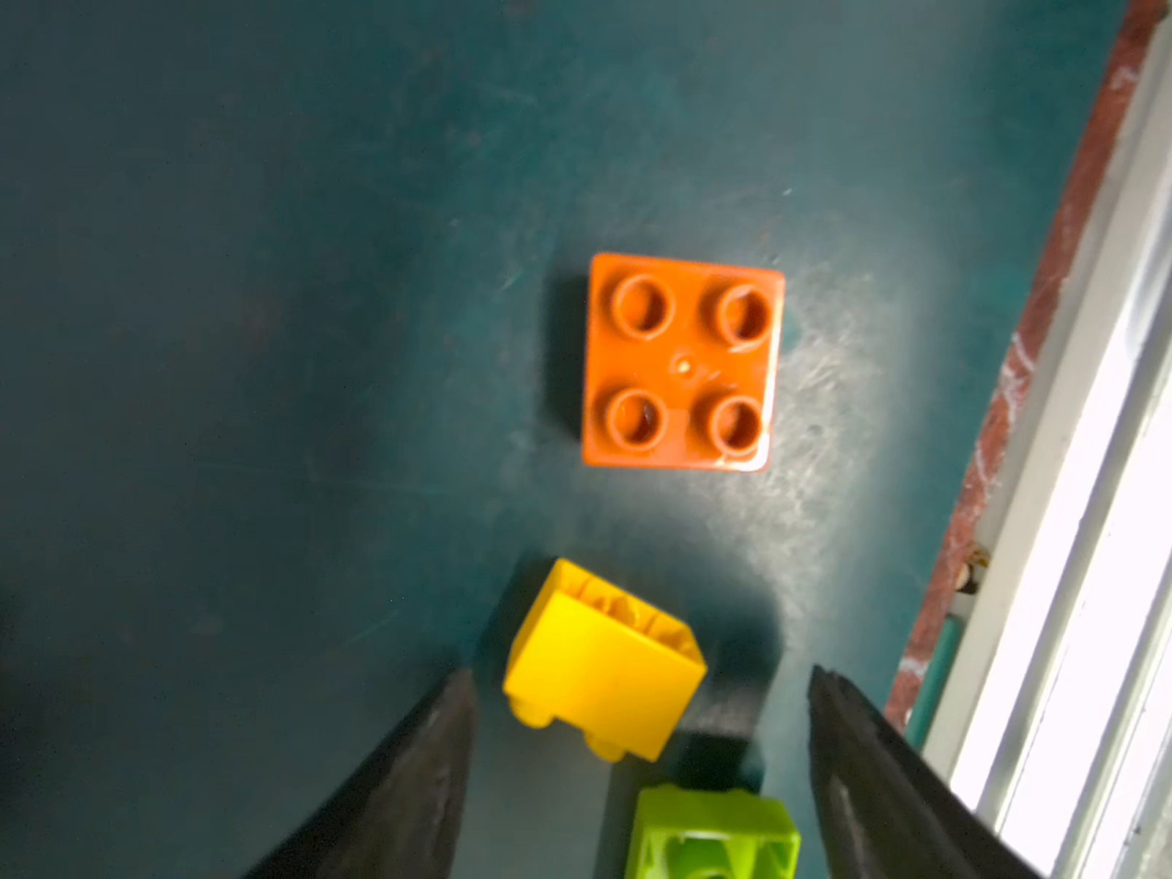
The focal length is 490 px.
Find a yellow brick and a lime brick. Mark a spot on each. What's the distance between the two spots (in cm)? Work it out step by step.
Yellow brick: at (606, 654), depth ≈ 8.7 cm
Lime brick: at (712, 833), depth ≈ 9.7 cm
Offset in the image plane ≈ 4.3 cm
Depth offset = 9.7 − 8.7 = 1.0 cm
Distance = √(offset in the image plane² + depth offset²) = √(4.3² + 1.0²) = 4.4 cm
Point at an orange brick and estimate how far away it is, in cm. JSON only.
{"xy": [683, 361], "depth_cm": 8.0}
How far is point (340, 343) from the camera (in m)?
0.086
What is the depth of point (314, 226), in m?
0.083
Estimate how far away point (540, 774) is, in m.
0.101
